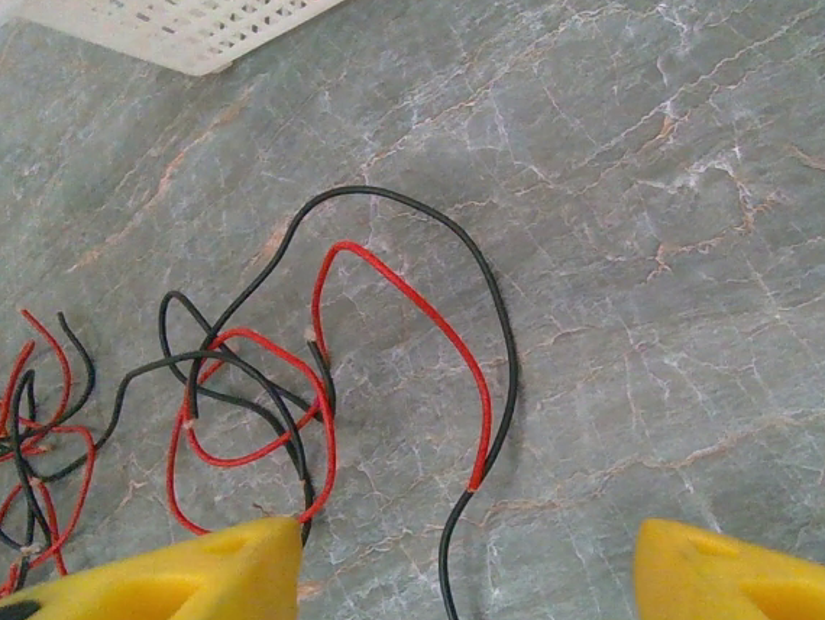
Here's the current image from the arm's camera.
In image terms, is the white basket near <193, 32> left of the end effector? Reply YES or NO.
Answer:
YES
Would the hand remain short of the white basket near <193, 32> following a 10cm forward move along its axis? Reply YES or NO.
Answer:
YES
